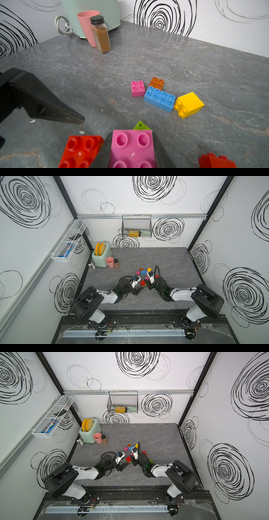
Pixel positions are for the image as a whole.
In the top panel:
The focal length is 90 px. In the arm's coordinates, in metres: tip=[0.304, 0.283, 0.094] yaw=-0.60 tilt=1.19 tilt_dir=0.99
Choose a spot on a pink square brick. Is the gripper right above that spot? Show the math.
Pink square brick: pixel (132, 144)
Spot straight below the gripper: (132, 137)
Offset right in the picture: about 0.001 m
Offset up in the picture: about -0.010 m
Picture right, in the arm's axes = (cos(yaw), sin(yaw)) = (cos(-0.60), sin(-0.60)) = (0.825, -0.565)
Picture up, in the arm's axes = (-sin(yaw), cos(yaw)) = (0.565, 0.825)
Move = offset right * picture right + offset up * picture up = 0.001 * (0.825, -0.565) + (-0.010) * (0.565, 0.825) = (-0.005, -0.009) m
Goal = tip + move = (0.304, 0.283) + (-0.005, -0.009) = (0.299, 0.274) m
Length of the move = sqrt((-0.005)^2 + (-0.009)^2) = 0.010 m
Lined up (within 0.02 m)? 0.010 < 0.02, so yes
